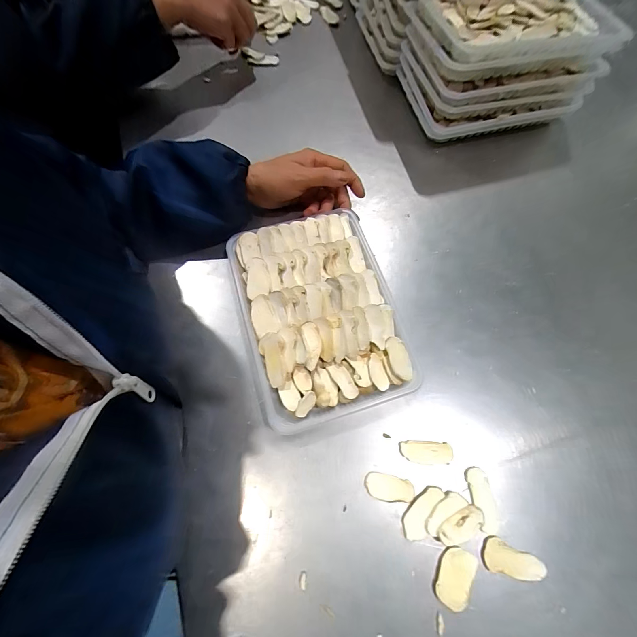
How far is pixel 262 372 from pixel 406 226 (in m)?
0.26

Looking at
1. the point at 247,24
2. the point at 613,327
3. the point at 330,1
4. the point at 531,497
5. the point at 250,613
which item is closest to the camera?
the point at 250,613

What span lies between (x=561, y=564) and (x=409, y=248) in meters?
0.34

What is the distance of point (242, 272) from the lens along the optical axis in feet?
1.17

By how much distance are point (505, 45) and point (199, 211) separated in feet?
1.27

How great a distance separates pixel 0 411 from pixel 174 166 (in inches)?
11.08

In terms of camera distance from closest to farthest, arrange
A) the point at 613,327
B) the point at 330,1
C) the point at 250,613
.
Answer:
the point at 250,613
the point at 613,327
the point at 330,1

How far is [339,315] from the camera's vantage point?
32.3 cm

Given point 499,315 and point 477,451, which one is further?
point 499,315

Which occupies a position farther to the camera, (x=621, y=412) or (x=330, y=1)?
(x=330, y=1)

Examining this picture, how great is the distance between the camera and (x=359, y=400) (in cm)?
30.6

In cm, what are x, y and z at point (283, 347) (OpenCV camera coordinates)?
(-3.5, 2.9, 31.0)

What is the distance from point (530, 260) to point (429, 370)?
7.81 inches

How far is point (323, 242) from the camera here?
1.164 feet

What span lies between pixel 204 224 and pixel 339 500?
32.7 cm

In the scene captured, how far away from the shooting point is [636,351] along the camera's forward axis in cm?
34.3

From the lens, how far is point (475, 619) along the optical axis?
25.5 centimetres

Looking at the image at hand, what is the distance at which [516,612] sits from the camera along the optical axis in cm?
25.7

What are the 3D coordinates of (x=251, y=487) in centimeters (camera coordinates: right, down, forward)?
(-6.5, 16.3, 29.3)

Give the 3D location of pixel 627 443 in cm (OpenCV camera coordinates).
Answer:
(30.8, 12.5, 30.2)

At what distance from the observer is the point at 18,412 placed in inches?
5.81

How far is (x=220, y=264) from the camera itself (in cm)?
63.7

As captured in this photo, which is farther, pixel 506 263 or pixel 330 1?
pixel 330 1
